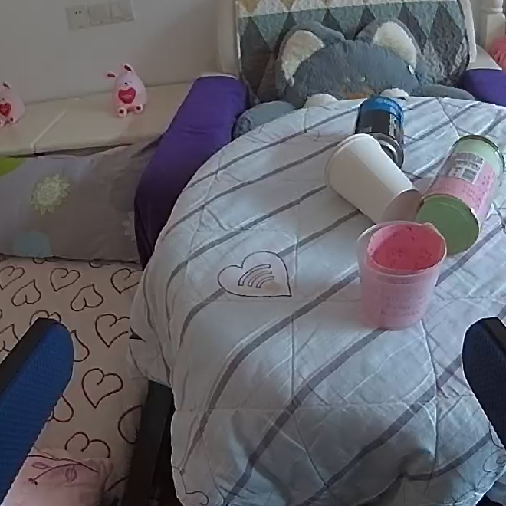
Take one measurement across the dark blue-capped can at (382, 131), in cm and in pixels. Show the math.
Actual size ≈ 5.8 cm
Edges: (355, 131), (403, 131)
Size in the image = 403 − 355 = 48 px
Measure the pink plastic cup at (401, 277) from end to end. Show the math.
Actual size ≈ 8.7 cm
Edges: (401, 221), (401, 328)
Size in the image = 328 − 221 = 107 px
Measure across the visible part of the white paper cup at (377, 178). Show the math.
Actual size ≈ 5.9 cm
Edges: (352, 204), (393, 163)
Size in the image = √((393 − 352)² + (204 − 163)²) = 58 px
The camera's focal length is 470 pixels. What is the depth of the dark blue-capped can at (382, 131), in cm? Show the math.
Depth = focal length × actual size / size in the image = 470 × 5.8 / 48 = 56.8 cm
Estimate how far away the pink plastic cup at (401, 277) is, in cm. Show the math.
Depth = focal length × actual size / size in the image = 470 × 8.7 / 107 = 38.2 cm
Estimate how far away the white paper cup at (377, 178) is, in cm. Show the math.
Depth = focal length × actual size / size in the image = 470 × 5.9 / 58 = 47.8 cm
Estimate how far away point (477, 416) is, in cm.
28.9
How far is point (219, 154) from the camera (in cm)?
65.1
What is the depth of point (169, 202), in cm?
89.3
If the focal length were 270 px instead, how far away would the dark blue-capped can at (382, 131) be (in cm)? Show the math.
Depth = focal length × actual size / size in the image = 270 × 5.8 / 48 = 32.6 cm
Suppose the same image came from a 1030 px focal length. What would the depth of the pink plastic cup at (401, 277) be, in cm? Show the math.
Depth = focal length × actual size / size in the image = 1030 × 8.7 / 107 = 83.7 cm
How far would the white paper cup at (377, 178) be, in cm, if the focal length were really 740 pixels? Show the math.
Depth = focal length × actual size / size in the image = 740 × 5.9 / 58 = 75.3 cm
